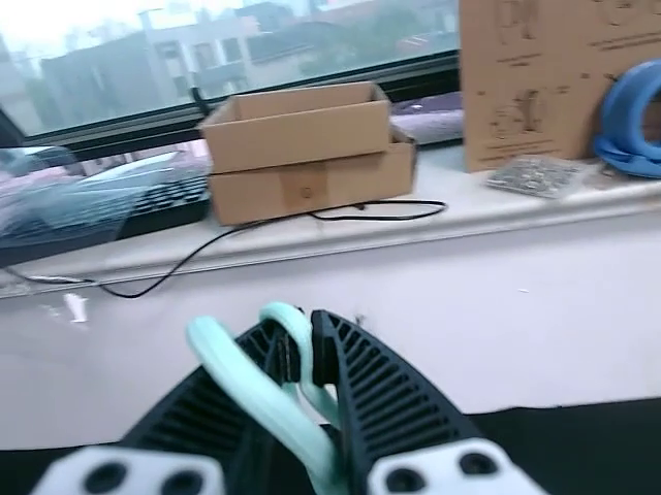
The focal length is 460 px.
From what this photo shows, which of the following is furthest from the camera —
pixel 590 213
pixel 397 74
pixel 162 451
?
pixel 397 74

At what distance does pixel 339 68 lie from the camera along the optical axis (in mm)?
684

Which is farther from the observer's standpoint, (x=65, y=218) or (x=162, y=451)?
(x=65, y=218)

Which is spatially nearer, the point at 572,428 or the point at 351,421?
the point at 351,421

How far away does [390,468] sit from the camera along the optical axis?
76mm

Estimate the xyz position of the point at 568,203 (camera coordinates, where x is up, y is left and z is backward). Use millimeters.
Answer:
(36, -189, -388)

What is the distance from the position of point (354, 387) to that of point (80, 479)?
0.172ft

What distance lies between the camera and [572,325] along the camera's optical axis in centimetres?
47.1

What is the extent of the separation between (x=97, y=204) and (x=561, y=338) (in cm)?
49.0

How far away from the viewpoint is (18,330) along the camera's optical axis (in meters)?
0.472

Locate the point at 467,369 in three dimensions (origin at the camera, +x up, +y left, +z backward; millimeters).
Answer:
(-132, -136, -503)

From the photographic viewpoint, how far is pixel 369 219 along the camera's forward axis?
39.7cm

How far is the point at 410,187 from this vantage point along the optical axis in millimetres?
413

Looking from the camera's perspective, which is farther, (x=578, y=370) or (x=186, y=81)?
(x=186, y=81)

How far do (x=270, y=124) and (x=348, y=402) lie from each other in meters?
0.304

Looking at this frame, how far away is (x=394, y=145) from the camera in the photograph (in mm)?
391

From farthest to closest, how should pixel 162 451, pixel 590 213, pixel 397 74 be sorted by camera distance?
pixel 397 74 > pixel 590 213 > pixel 162 451

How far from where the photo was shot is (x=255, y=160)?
1.235 ft

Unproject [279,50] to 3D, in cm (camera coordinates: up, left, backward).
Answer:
(28.6, 8.9, -67.5)

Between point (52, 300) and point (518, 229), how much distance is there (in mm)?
444

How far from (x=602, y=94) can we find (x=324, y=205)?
0.256 m

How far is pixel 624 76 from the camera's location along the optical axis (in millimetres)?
384
